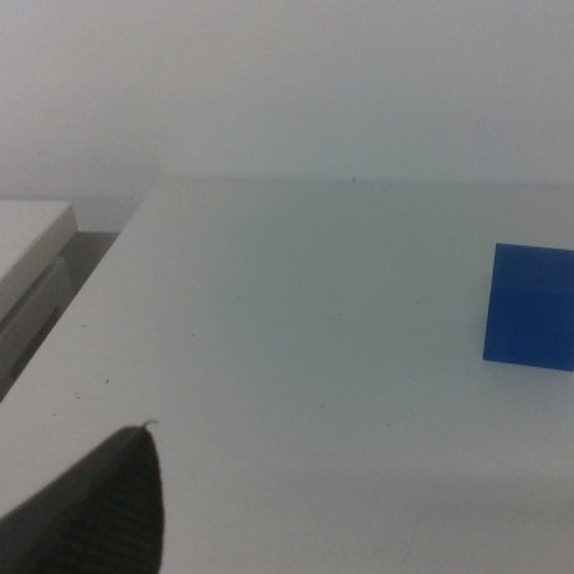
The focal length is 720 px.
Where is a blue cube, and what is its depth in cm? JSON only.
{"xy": [536, 303], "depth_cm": 38.2}
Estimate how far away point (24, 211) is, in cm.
57.4
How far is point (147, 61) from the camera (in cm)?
58.4
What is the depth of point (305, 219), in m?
0.566
